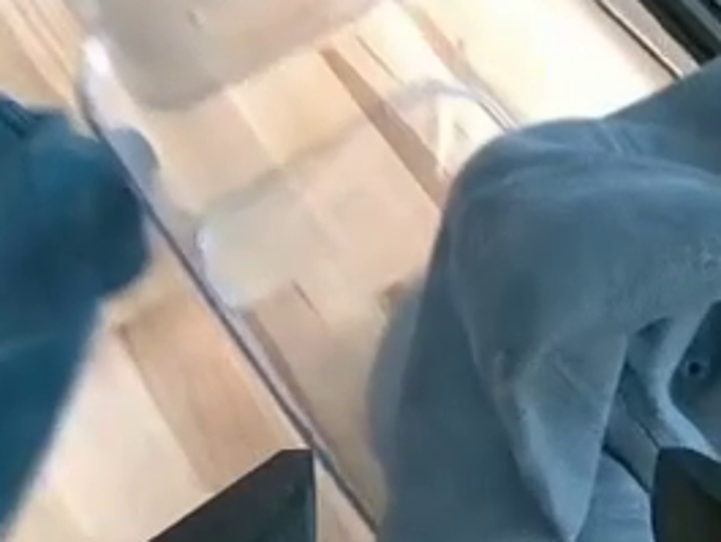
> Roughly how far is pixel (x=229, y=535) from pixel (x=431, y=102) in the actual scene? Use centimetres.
32.6 cm.
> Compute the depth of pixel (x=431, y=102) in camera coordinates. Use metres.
0.387 m.
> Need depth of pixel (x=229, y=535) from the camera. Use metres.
0.079 m.
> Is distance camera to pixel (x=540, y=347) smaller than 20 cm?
Yes.
